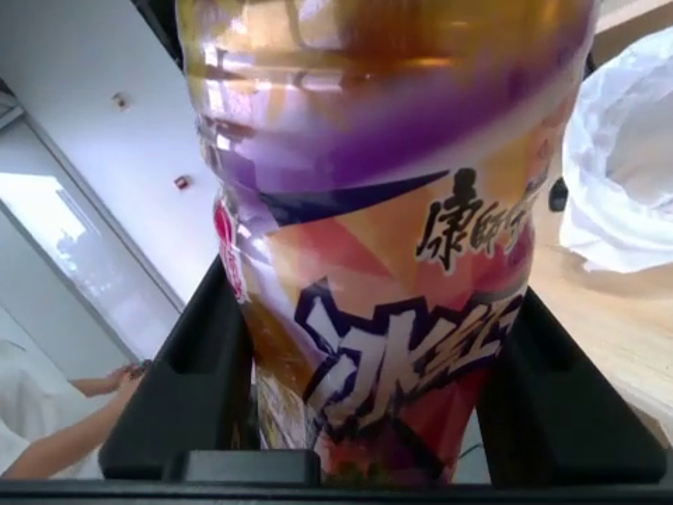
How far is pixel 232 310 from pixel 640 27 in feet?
2.961

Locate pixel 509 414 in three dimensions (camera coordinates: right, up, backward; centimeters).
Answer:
(3.1, -3.0, -8.4)

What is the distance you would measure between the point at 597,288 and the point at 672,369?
0.430ft

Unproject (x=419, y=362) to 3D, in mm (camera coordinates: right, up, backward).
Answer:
(14, -19, -79)

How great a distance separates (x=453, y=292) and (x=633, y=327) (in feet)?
1.299

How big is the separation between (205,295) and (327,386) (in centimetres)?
3.3

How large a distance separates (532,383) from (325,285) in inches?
1.60

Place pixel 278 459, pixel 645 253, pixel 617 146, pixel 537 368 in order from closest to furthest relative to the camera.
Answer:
pixel 278 459 → pixel 537 368 → pixel 645 253 → pixel 617 146

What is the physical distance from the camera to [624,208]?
0.480m

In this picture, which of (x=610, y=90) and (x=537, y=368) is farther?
(x=610, y=90)

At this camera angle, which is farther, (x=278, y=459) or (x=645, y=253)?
(x=645, y=253)

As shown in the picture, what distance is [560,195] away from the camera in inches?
25.86

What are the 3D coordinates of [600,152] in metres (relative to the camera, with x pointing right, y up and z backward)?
(0.311, 0.118, -0.547)

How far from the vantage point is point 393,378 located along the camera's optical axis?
0.080m

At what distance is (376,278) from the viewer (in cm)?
6.9

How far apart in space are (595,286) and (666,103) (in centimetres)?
28.9

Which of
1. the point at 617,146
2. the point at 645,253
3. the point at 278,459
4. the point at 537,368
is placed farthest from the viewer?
the point at 617,146

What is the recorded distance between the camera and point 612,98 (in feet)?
1.873

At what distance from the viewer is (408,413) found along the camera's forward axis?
0.279 ft

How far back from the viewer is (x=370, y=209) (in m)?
0.064

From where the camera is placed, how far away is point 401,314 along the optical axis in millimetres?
73

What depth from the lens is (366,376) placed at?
7.9cm

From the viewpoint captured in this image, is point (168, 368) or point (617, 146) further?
point (617, 146)
